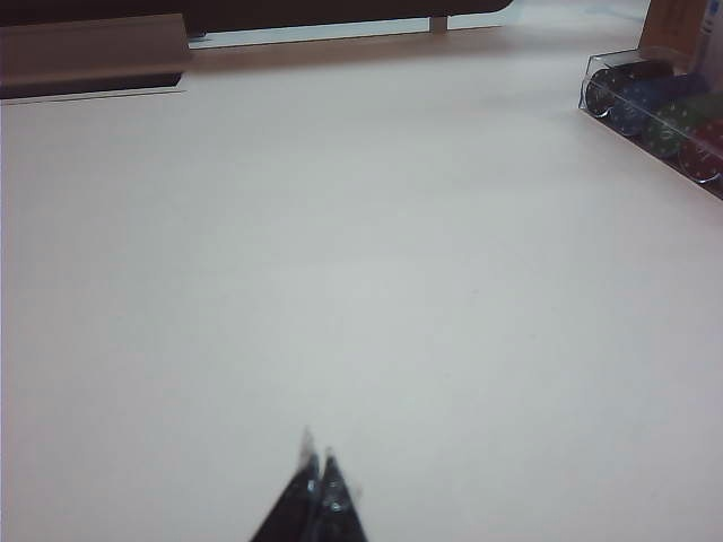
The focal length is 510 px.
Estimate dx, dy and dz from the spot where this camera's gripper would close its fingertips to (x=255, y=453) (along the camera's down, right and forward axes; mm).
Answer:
(42, -39, 125)

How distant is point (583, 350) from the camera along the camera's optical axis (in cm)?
25.6

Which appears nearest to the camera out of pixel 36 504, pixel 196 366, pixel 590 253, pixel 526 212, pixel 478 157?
pixel 36 504

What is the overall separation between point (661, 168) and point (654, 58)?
142 millimetres

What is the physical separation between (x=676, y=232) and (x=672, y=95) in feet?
0.495

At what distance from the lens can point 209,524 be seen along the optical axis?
19.8cm

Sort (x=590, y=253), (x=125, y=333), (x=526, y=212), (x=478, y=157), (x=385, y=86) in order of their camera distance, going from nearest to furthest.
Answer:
(x=125, y=333), (x=590, y=253), (x=526, y=212), (x=478, y=157), (x=385, y=86)

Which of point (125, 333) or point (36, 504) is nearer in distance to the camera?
point (36, 504)

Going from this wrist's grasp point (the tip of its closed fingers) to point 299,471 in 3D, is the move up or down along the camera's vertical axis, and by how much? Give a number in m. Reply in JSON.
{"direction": "down", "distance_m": 0.045}

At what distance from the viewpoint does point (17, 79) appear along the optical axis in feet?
2.079

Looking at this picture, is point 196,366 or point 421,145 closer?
point 196,366

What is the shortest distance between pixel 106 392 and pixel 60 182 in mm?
247

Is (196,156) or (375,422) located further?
(196,156)

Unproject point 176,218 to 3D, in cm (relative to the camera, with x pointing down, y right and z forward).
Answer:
(-3.6, -13.7, 36.8)

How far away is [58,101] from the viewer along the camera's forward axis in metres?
0.566

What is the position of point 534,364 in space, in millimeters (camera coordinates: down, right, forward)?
(46, 81, 251)

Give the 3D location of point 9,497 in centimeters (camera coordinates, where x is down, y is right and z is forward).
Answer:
(9.4, -14.7, 21.0)

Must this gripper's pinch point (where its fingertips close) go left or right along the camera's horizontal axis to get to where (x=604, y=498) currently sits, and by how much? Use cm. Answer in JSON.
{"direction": "right", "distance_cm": 10.0}

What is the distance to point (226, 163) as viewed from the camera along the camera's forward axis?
0.430 meters

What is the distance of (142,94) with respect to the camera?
56.9 centimetres

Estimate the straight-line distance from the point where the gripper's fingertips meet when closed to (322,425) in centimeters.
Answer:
13.8

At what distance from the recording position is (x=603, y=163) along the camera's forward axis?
1.309 feet

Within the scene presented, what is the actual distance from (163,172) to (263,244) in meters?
0.145

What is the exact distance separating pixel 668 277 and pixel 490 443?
0.157 metres

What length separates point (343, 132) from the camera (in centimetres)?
46.7

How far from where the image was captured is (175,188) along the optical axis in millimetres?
402

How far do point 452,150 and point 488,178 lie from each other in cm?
5.4
